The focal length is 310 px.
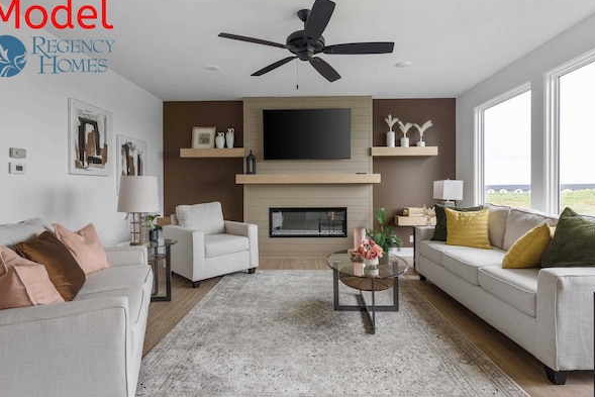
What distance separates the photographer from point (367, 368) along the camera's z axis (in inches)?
73.1

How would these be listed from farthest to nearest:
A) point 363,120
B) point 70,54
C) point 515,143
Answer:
point 363,120 > point 515,143 > point 70,54

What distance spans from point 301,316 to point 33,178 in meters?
2.57

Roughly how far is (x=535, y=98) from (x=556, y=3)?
3.54ft

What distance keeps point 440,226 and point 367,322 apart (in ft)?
5.08

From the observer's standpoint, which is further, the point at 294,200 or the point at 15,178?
the point at 294,200

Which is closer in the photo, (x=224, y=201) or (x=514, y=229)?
(x=514, y=229)

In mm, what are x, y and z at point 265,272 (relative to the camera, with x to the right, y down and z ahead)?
(-414, 945, 3956)

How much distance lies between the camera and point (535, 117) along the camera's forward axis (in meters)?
3.23

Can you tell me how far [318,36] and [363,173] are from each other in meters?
2.83

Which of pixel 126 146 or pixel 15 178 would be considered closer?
pixel 15 178

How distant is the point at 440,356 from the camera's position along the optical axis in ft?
6.51

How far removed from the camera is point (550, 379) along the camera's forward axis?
1.73 m

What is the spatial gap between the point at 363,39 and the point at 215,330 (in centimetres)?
288

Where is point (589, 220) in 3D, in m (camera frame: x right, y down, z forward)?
(2.04, 0.15, 2.13)

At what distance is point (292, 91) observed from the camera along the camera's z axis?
457 cm

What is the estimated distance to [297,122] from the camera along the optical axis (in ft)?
15.5

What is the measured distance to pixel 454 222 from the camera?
3.19 metres

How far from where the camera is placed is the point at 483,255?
8.95 ft

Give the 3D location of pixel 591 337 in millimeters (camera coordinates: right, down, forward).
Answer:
(1586, 751, 1658)

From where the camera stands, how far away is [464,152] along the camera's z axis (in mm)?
4779

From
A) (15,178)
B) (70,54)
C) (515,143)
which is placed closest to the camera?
(15,178)

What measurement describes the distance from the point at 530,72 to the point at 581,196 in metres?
1.41
